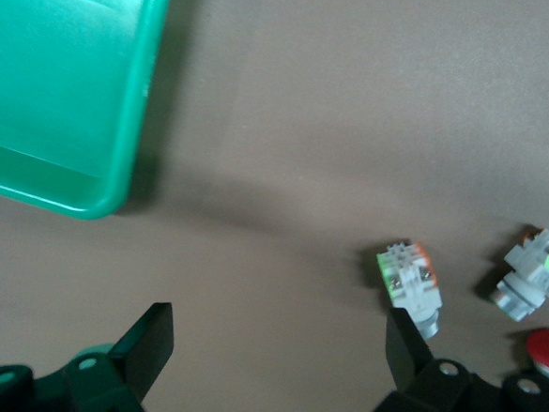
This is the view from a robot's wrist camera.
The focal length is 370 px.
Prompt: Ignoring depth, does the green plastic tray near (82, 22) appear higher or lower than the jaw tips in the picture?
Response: The green plastic tray near (82, 22) is higher in the picture.

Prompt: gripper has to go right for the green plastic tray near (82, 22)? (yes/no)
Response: No

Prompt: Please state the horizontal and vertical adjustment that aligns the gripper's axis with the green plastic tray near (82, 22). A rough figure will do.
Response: Move the gripper 12 cm left and 16 cm up.

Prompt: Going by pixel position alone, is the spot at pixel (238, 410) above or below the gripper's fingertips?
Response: In the picture, the spot at pixel (238, 410) is below the gripper's fingertips.

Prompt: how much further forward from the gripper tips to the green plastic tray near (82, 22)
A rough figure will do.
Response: About 6 cm, forward only.

